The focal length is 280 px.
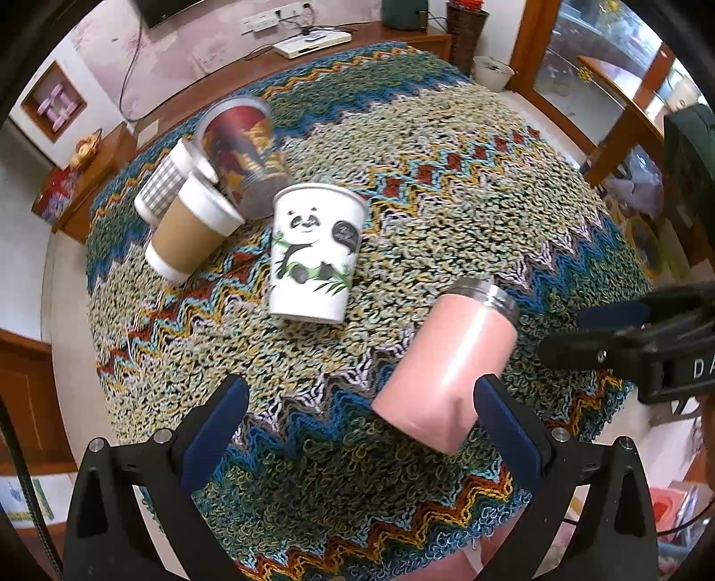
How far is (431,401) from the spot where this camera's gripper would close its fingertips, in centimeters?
4.5

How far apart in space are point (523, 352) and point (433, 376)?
11.0 centimetres

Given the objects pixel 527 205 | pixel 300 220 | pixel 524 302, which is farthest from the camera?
pixel 527 205

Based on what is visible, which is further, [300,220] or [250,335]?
[250,335]

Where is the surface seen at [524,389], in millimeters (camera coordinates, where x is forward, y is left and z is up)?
(188, -136, -74)

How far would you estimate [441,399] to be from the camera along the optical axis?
5.40 inches

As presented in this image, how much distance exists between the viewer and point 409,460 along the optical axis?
18.1cm

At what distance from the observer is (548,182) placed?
24.0 centimetres

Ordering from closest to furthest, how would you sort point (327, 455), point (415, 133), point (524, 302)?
1. point (327, 455)
2. point (524, 302)
3. point (415, 133)

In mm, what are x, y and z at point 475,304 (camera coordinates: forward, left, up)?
(154, -70, -3)

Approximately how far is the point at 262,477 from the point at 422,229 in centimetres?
25.2

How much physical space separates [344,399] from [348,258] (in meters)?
0.105

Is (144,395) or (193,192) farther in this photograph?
(144,395)

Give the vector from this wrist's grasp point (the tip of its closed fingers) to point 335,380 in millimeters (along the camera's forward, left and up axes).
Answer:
(72, 17, -27)

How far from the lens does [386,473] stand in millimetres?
179

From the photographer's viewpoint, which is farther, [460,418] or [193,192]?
[193,192]

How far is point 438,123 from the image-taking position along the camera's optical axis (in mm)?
269

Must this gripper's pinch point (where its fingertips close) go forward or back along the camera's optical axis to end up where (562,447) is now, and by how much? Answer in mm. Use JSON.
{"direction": "back", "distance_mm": 74}

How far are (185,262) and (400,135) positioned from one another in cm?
25.7

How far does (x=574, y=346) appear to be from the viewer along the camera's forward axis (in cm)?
9.5

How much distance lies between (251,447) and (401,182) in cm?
27.2

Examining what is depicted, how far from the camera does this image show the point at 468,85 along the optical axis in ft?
0.960

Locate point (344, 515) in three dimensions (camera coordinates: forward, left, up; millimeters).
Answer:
(169, 11, -172)

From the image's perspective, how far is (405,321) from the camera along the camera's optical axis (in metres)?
0.210

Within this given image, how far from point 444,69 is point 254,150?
34.9cm

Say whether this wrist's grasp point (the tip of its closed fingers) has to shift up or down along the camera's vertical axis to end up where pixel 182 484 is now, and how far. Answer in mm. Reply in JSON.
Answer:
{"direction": "down", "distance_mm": 19}

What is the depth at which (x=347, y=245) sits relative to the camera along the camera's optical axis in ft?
0.580
